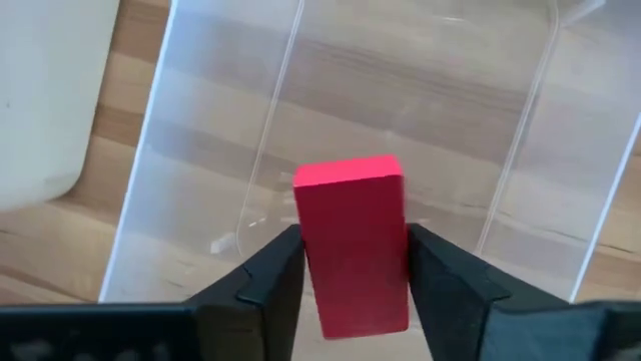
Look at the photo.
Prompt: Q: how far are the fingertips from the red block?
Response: 18 mm.

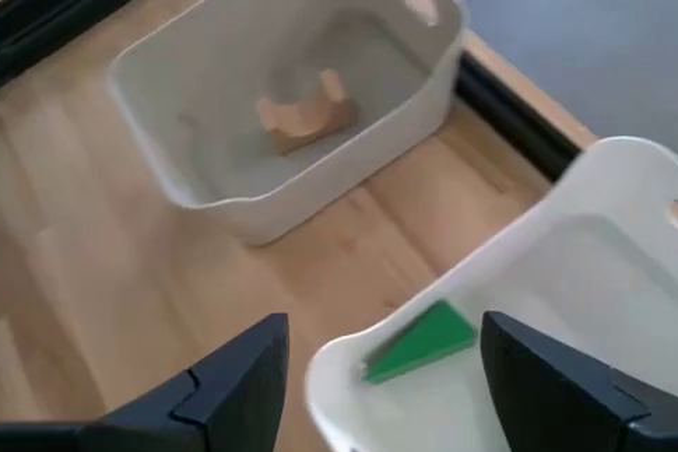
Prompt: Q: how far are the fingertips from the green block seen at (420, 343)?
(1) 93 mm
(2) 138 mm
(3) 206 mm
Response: (2) 138 mm

